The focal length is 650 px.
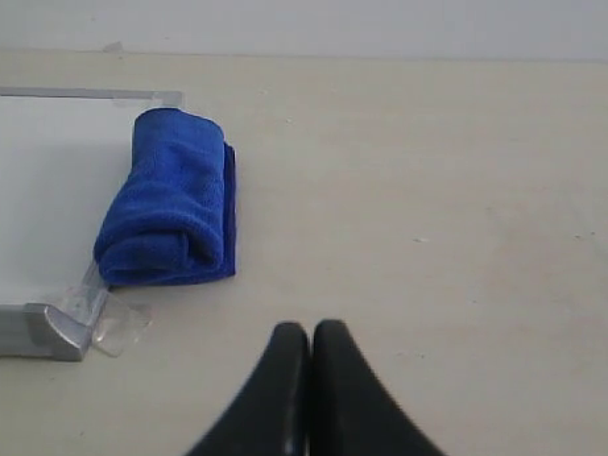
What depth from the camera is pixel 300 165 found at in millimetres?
499

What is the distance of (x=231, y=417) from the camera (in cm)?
8.5

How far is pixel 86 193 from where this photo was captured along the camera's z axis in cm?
46.7

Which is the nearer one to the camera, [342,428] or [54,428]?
[342,428]

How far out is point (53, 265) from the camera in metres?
0.404

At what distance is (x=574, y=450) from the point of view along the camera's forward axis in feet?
1.008

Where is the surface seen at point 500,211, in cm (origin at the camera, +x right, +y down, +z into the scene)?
(13.7, -1.2, 45.3)

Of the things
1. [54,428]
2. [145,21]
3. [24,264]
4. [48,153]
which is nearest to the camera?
[54,428]

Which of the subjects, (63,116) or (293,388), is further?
(63,116)

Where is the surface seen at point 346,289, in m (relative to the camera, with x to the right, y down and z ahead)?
(0.025, 0.037, 0.391)

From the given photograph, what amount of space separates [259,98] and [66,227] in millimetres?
226

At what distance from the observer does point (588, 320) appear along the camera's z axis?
1.219ft

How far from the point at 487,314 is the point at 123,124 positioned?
0.336 m

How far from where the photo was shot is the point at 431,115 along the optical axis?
566mm

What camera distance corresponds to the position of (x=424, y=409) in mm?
325

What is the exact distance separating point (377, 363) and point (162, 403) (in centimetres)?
11.1

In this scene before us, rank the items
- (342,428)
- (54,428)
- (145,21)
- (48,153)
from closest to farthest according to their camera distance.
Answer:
(342,428)
(54,428)
(48,153)
(145,21)

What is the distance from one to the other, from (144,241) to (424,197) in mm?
203

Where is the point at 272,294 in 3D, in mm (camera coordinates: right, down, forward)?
(-19, 39, 388)

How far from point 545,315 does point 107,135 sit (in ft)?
1.178

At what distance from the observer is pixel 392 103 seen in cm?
58.4

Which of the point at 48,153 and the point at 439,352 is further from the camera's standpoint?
the point at 48,153

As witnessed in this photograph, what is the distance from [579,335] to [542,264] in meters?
0.059
